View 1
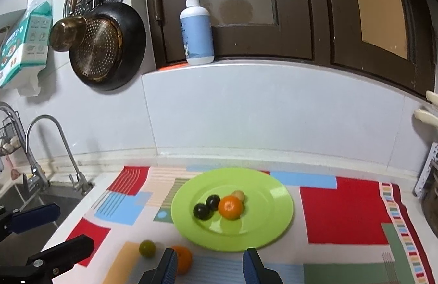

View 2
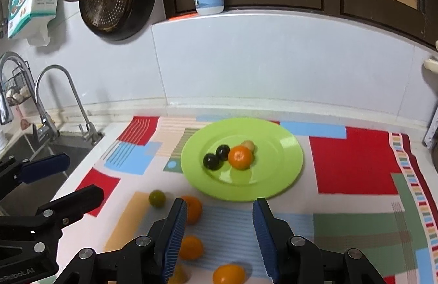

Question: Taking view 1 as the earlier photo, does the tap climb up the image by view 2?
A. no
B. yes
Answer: B

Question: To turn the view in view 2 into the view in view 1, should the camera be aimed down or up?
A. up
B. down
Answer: A

